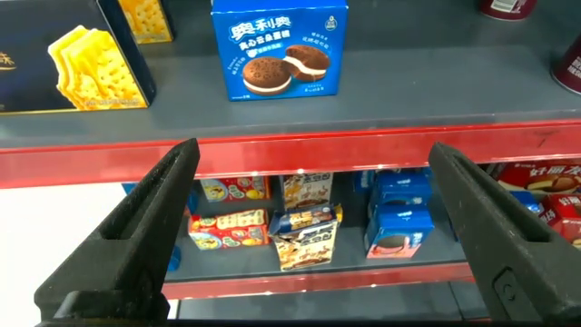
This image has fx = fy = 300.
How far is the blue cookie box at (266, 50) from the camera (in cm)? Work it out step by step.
Real span ≈ 10.1 cm
Edge pixels: (219, 50), (342, 50)
Span in the image = 342 − 219 = 123 px
Distance from the camera = focal length × real span ÷ span in the image = 300 × 10.1 ÷ 123 = 24.6 cm
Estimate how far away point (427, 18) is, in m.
0.372
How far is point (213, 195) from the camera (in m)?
0.638
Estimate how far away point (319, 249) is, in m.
0.526
